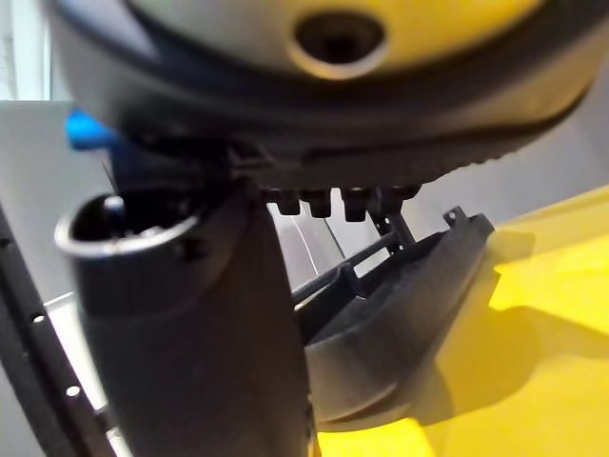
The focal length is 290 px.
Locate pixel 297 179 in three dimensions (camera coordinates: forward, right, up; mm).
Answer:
(68, -3, 13)

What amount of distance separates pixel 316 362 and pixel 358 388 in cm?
2.8

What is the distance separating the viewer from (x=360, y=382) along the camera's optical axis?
14.7cm

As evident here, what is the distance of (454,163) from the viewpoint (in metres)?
0.070

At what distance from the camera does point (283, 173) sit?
0.064m

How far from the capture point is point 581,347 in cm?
12.8

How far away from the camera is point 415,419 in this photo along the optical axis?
0.425 ft

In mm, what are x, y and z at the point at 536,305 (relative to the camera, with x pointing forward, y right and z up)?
(165, 129, -41)

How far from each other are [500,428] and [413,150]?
0.116 m

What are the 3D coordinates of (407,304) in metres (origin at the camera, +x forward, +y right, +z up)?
(0.167, 0.056, -0.041)

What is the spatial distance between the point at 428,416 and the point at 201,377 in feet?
0.389

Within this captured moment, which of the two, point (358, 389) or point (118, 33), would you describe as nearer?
point (118, 33)

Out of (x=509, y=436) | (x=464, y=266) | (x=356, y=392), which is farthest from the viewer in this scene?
(x=464, y=266)

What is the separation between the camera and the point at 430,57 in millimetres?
50

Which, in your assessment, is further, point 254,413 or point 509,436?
point 509,436

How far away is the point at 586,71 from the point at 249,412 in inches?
3.70

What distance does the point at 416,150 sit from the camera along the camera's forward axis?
2.50 inches

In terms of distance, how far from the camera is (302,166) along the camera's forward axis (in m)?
0.063

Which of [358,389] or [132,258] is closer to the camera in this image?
[132,258]

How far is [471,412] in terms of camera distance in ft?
0.400

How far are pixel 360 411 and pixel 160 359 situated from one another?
129mm

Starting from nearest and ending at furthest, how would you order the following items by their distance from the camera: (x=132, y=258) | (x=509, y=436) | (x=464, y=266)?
(x=132, y=258)
(x=509, y=436)
(x=464, y=266)

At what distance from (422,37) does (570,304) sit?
17.8 cm
